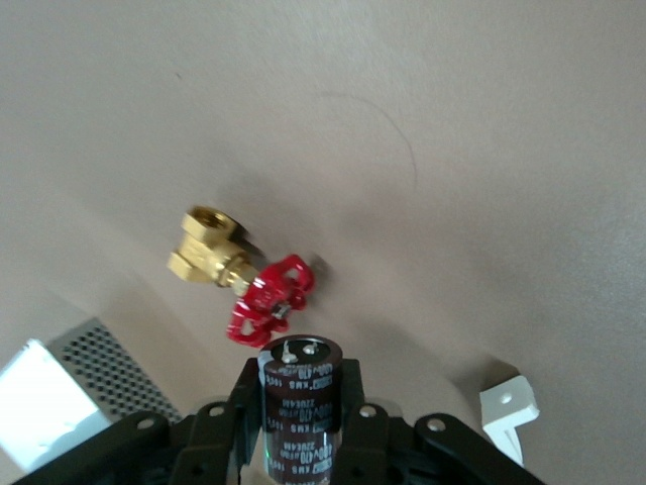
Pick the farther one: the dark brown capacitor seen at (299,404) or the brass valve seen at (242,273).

The brass valve.

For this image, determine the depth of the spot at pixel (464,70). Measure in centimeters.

16.6 centimeters.

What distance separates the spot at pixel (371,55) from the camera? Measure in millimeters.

173 millimeters.

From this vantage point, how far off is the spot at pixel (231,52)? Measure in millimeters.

188 millimeters.

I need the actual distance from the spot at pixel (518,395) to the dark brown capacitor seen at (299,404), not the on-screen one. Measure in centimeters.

11.3 centimeters.

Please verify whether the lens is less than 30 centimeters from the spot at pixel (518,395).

Yep.

